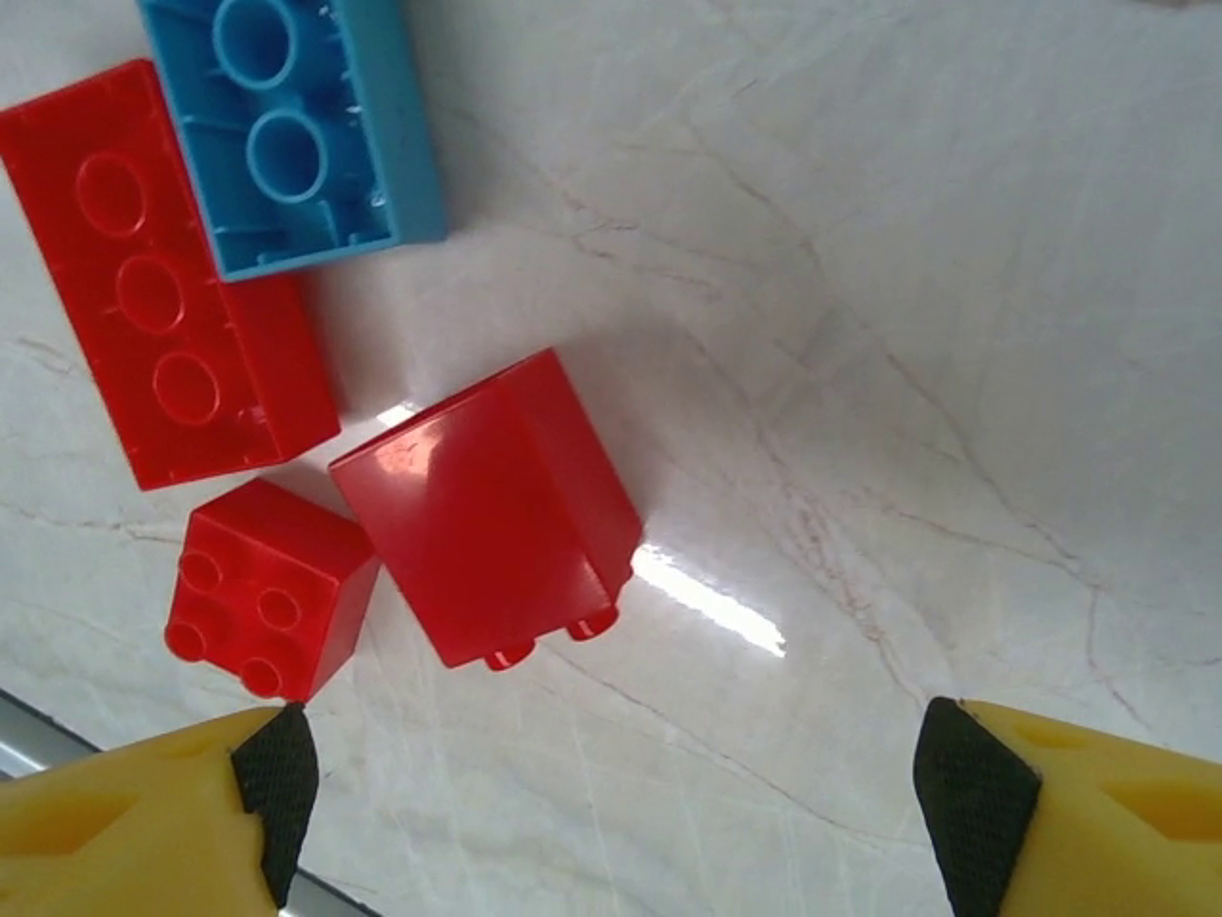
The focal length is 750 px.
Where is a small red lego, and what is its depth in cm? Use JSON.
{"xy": [277, 572], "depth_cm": 13.7}
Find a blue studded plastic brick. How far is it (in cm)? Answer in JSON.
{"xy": [291, 94], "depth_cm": 11.0}
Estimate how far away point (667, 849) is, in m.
0.163
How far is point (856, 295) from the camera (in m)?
0.122
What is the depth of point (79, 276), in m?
0.124
